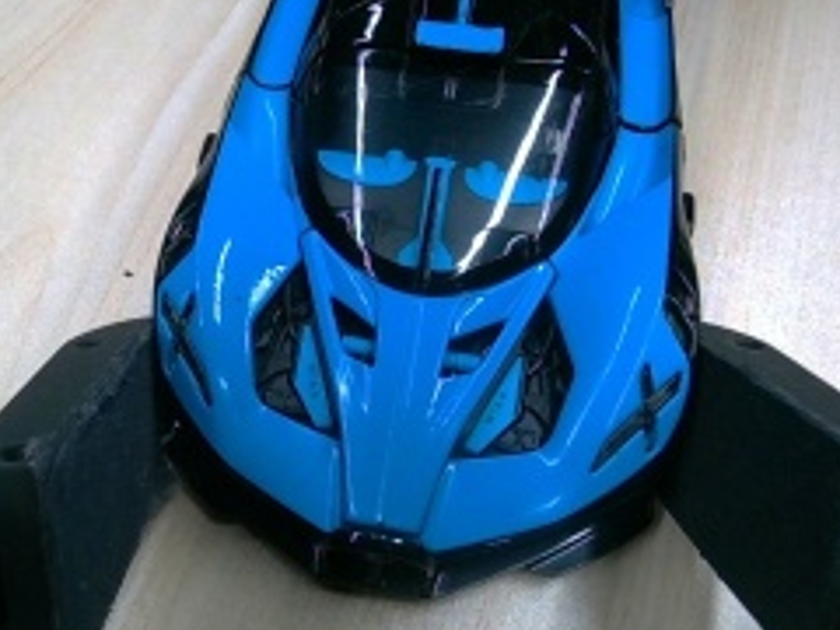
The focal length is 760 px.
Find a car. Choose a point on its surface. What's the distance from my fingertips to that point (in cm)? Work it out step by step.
Where the fingertips would meet: at (404, 369), depth ≈ 11.4 cm
Car: at (428, 292), depth ≈ 8.4 cm
Ahead = object depth - fingertip depth = 8.4 - 11.4 = -3.0 cm
Right of the fingertips ≈ 0.0 cm
Down from the fingertips ≈ -1.0 cm
Total distance = √(ahead² + right² + down²) = √((-3.0)² + 0.0² + (-1.0)²) = 3.2 cm
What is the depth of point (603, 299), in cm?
8.2
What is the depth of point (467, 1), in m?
0.095
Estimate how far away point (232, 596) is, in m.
0.100
